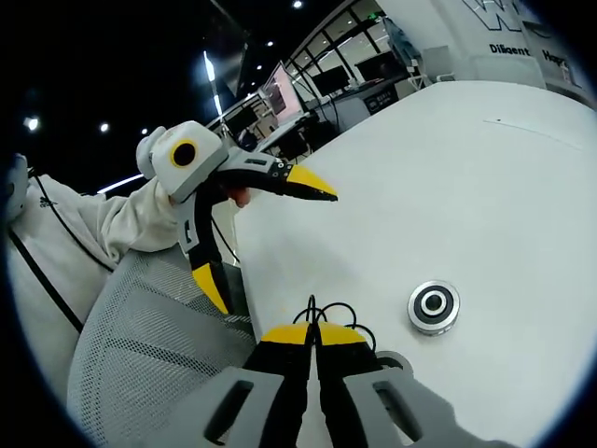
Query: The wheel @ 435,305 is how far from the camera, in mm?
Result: 113
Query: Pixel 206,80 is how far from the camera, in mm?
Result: 2817
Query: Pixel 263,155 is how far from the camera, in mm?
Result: 190
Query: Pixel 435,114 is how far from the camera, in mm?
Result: 378
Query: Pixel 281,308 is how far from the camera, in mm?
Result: 220
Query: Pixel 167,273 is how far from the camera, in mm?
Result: 250
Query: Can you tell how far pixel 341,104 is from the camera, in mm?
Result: 1935
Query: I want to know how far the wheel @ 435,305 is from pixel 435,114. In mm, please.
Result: 509
